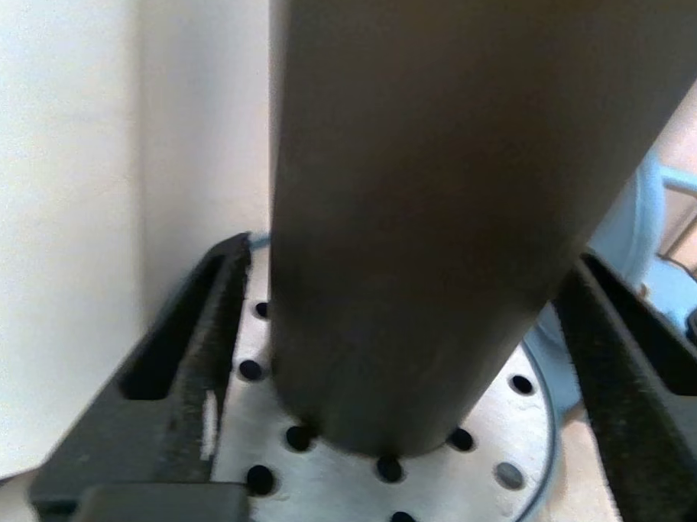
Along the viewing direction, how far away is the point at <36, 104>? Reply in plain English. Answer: The camera sees the point at <36, 104> at a depth of 10.5 cm.
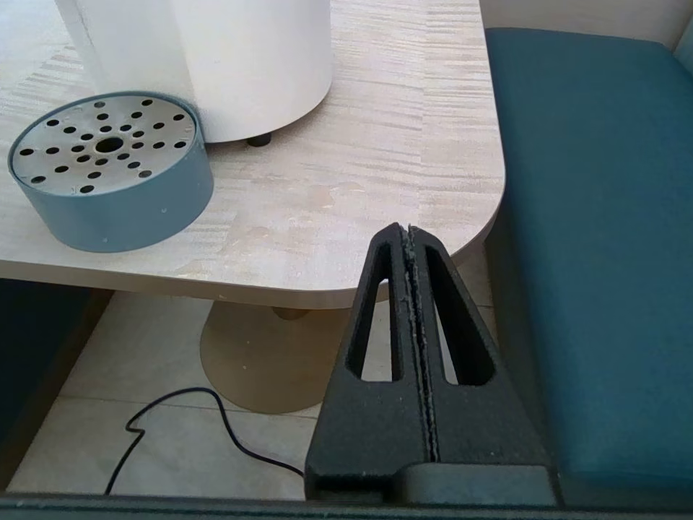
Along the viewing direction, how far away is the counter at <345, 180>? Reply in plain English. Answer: The camera sees the counter at <345, 180> at a depth of 33.9 cm.
